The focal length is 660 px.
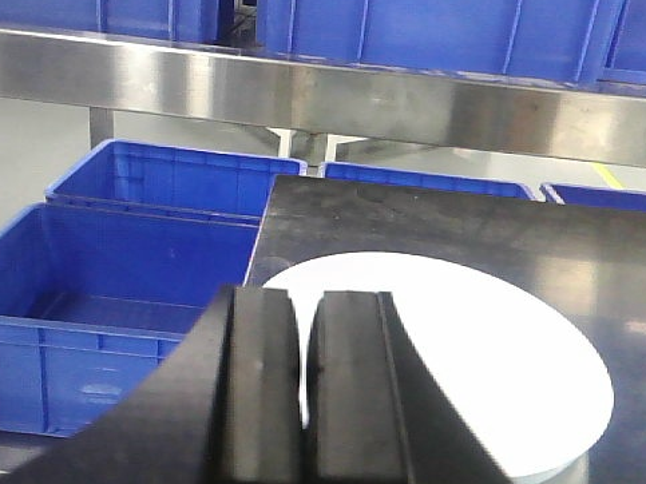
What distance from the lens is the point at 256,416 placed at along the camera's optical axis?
88 millimetres

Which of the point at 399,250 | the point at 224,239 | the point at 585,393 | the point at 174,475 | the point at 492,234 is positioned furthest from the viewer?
the point at 224,239

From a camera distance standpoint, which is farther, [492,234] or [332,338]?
[492,234]

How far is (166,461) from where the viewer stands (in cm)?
7.0

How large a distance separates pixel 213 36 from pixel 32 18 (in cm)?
16.2

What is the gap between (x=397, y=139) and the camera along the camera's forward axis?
569mm

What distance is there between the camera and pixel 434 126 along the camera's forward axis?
0.56m

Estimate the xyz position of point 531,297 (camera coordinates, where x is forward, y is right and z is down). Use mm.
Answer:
(399, 121, 32)

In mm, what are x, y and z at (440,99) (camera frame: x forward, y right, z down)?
(552, 98, -119)

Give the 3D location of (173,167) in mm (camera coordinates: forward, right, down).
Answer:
(1290, -296, -146)

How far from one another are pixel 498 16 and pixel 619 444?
39.1 cm

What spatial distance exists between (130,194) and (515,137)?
3.048ft

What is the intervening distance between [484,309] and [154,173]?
3.295 ft

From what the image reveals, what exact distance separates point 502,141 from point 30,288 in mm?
782

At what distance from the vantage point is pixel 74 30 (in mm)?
576

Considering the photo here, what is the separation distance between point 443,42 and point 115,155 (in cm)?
86.0

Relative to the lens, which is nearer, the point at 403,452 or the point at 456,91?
the point at 403,452

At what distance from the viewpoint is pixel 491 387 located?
1.147 feet

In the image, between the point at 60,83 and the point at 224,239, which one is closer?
the point at 60,83

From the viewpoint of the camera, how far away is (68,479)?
65 millimetres

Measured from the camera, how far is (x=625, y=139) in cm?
56.4

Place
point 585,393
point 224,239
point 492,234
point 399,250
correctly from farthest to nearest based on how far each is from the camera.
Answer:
point 224,239
point 492,234
point 399,250
point 585,393

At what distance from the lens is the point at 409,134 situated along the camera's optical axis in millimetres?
566
